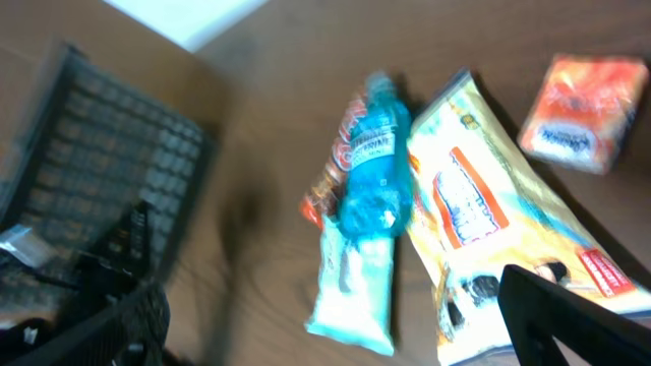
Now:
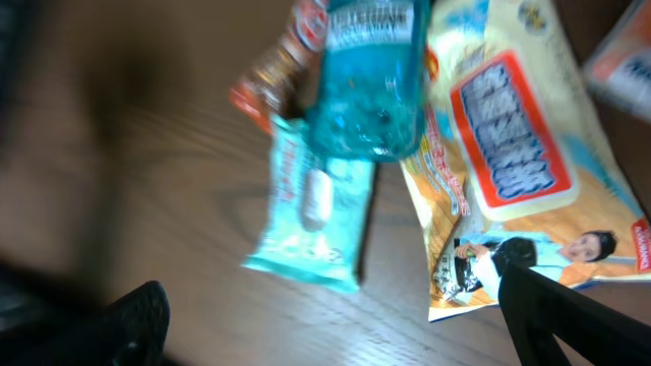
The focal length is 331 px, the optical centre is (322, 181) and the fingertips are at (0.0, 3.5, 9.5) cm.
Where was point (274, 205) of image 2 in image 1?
[323, 279]
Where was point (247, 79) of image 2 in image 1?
[307, 196]
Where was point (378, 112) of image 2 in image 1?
[375, 200]
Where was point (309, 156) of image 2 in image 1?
[344, 241]
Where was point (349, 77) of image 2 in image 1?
[359, 182]
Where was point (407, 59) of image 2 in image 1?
[392, 163]
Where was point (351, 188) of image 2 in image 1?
[378, 262]
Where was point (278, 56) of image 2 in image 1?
[324, 177]
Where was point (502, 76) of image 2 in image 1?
[456, 163]
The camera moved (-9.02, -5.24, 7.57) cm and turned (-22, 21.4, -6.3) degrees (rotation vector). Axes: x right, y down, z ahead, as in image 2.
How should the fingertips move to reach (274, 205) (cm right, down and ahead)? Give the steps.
In image 1: (323, 279)
Lens distortion: small
Corrected for the turn = (323, 279) rotated by (22, -21.4, 6.3) degrees = (190, 143)
Shift in x = 190 - 274 = -84 px
Pixels from centre = 190 - 322 = -132 px
Depth = (focal length * move right - pixels from centre * move ahead) / shift = (331 * (-9.02) - (-132) * 7.57) / (-84) = (-2985.62 - (-999.24)) / (-84) = -1986.38 / (-84) = 23.6 cm
Right of the camera = (x - centre x) * depth / focal length = (274 - 322) * 23.6 / 331 = -3.4 cm
Down from the camera = (y - centre y) * depth / focal length = (205 - 181) * 23.6 / 331 = 1.7 cm
Offset = (right, down, depth) - fingertips = (-3.4, 1.7, 23.6) - (0.0, 3.5, 9.5) = (-3.4, -1.8, 14.1) cm
Between the fingers? no
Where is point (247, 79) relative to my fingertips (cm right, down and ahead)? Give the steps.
In image 1: (307, 196)
Lens distortion: small
Corrected for the turn = (307, 196) rotated by (22, -21.4, 6.3) degrees = (174, 48)
Shift in x = 174 - 247 = -73 px
Pixels from centre = 174 - 322 = -148 px
Depth = (focal length * move right - pixels from centre * move ahead) / shift = (331 * (-9.02) - (-148) * 7.57) / (-73) = (-2985.62 - (-1120.36)) / (-73) = -1865.26 / (-73) = 25.6 cm
Right of the camera = (x - centre x) * depth / focal length = (247 - 322) * 25.6 / 331 = -5.8 cm
Down from the camera = (y - centre y) * depth / focal length = (79 - 181) * 25.6 / 331 = -7.9 cm
Offset = (right, down, depth) - fingertips = (-5.8, -7.9, 25.6) - (0.0, 3.5, 9.5) = (-5.8, -11.4, 16.1) cm
Between the fingers? no
